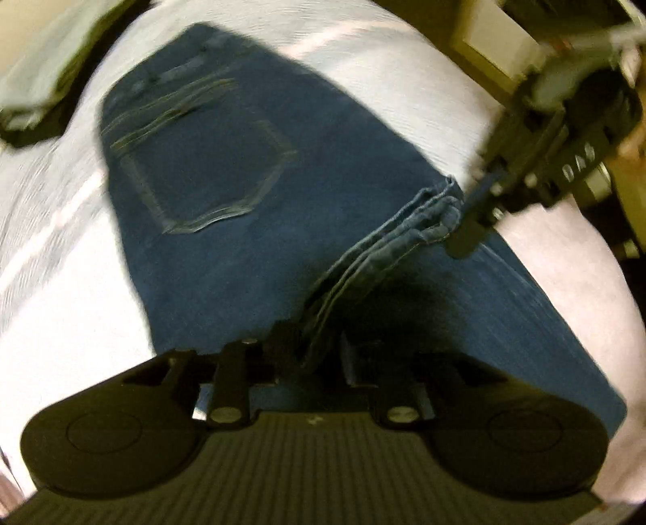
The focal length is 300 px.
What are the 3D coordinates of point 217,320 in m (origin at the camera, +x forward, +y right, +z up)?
(0.186, -0.070, -0.033)

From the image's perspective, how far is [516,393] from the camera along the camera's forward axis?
0.209 feet

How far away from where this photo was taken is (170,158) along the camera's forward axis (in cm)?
22.3

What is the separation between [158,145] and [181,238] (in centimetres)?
10.7

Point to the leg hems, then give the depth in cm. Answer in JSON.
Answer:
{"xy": [403, 234], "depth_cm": 17.2}

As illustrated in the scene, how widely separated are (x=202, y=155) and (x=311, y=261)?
130 millimetres

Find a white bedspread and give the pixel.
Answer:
(60, 303)

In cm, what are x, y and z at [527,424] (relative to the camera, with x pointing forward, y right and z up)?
(5.2, 4.8, -3.7)

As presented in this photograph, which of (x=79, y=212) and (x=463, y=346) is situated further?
(x=79, y=212)

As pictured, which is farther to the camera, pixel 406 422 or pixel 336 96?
pixel 336 96

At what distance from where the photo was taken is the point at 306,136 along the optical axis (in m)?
0.212

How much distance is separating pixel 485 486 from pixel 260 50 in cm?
35.7

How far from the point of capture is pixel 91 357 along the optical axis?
204mm

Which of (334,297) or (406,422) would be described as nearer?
(406,422)

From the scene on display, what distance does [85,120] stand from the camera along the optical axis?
0.895 ft

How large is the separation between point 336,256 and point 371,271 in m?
0.027

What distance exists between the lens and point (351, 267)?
0.556 ft

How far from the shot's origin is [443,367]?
8.2 cm

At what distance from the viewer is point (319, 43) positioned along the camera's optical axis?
0.250 m
